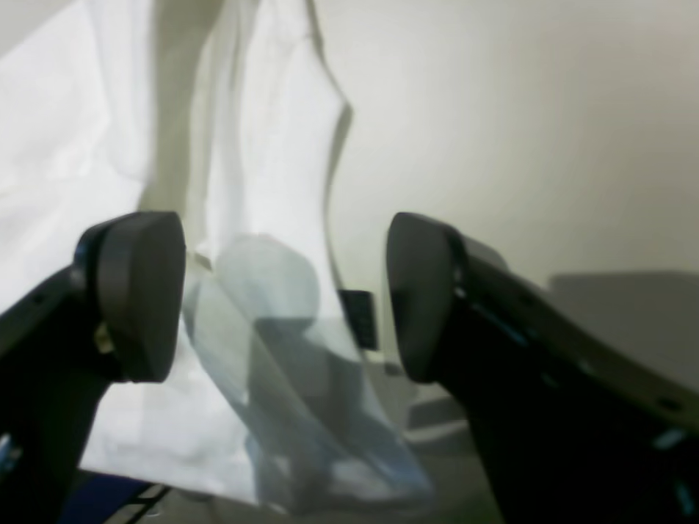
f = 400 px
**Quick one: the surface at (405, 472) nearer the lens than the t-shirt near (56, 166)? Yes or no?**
yes

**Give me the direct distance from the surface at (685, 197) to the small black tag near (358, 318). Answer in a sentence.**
That's roughly 90 millimeters.

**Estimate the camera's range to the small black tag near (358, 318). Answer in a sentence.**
Its depth is about 130 millimeters.

